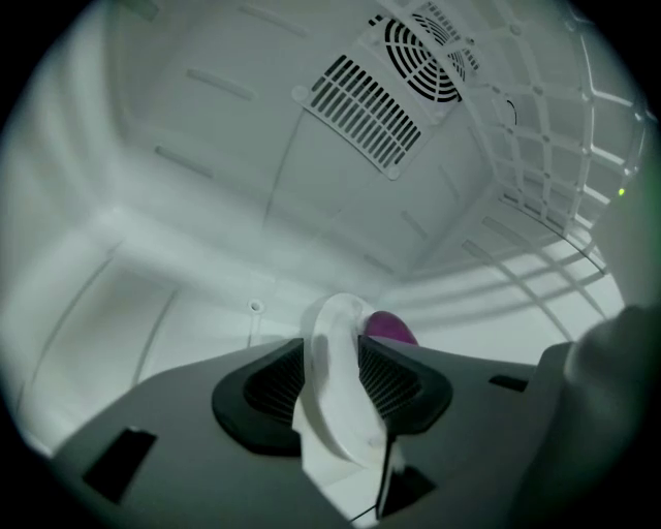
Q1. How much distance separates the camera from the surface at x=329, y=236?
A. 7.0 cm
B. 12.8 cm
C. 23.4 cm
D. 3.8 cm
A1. B. 12.8 cm

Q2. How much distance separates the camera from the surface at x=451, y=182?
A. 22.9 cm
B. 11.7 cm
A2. B. 11.7 cm

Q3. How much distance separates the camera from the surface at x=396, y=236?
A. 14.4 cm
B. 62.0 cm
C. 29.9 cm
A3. A. 14.4 cm

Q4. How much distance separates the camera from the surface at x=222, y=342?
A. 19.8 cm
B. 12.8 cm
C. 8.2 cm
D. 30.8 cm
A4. C. 8.2 cm

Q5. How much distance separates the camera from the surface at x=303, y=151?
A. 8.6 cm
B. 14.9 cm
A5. A. 8.6 cm

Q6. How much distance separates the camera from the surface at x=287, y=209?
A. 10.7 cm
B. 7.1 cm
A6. A. 10.7 cm

